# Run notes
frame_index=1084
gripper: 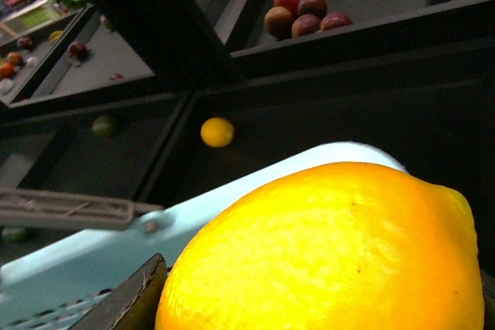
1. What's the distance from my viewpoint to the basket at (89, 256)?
7.7 in
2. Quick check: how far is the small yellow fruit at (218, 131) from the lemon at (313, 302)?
31.2 in
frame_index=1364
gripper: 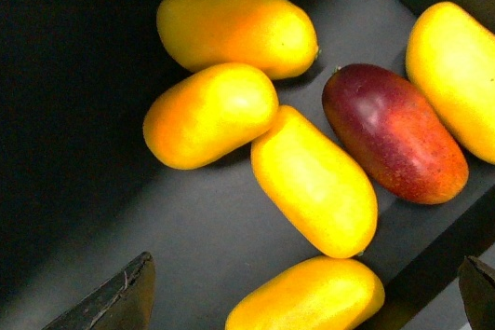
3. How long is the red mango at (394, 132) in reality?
4.4 in
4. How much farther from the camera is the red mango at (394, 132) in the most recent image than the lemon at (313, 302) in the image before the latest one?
6.5 in
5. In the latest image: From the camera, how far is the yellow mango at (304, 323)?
9.6 in
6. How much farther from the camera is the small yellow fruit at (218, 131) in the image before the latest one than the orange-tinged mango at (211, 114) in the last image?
23.8 in
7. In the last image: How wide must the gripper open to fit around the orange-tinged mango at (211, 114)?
2.2 in
